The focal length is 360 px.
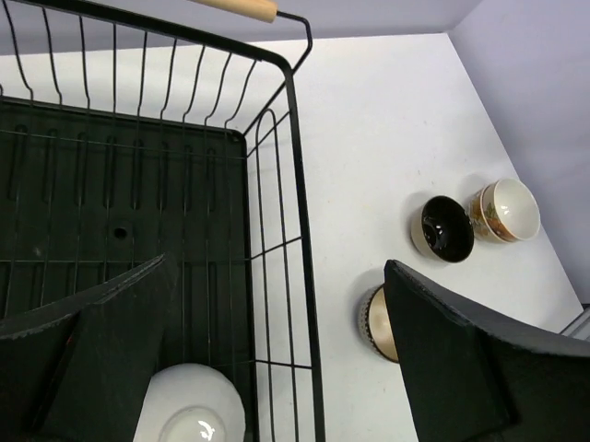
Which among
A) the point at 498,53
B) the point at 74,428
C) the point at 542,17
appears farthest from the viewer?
the point at 498,53

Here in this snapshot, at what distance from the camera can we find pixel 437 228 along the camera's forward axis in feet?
2.070

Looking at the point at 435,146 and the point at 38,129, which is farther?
the point at 435,146

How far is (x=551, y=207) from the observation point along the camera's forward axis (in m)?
0.798

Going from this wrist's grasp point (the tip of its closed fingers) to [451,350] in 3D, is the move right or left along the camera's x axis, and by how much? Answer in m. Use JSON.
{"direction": "right", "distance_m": 0.045}

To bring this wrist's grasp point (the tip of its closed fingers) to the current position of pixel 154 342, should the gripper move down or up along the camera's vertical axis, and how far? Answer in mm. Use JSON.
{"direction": "down", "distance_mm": 24}

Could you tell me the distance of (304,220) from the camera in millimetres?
333

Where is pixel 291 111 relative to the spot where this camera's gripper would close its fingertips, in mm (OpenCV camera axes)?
(4, -131, 215)

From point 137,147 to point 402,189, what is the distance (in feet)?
1.435

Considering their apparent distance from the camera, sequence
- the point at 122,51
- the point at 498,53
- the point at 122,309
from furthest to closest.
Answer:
the point at 498,53
the point at 122,51
the point at 122,309

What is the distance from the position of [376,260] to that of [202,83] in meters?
0.383

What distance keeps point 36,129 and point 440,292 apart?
461 mm

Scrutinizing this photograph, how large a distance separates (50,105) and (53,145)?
0.159 ft

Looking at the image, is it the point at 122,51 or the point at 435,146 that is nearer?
the point at 122,51

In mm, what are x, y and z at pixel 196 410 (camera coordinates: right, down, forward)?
(-84, 162, 309)

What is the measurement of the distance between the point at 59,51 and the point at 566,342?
0.579m

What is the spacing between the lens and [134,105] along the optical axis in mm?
481

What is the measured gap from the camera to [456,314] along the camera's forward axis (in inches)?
3.54

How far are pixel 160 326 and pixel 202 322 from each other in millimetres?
303

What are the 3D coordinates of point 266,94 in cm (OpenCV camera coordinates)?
(-4.3, -20.8, 58.0)

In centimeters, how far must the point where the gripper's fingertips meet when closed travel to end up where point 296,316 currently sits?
36.6

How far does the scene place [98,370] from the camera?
89mm

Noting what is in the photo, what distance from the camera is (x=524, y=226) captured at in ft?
2.131

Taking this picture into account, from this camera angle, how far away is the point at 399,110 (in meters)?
0.699

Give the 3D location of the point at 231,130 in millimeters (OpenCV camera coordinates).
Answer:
(-85, -127, 492)

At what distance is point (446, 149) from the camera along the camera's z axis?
725mm

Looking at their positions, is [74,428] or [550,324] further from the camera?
[550,324]
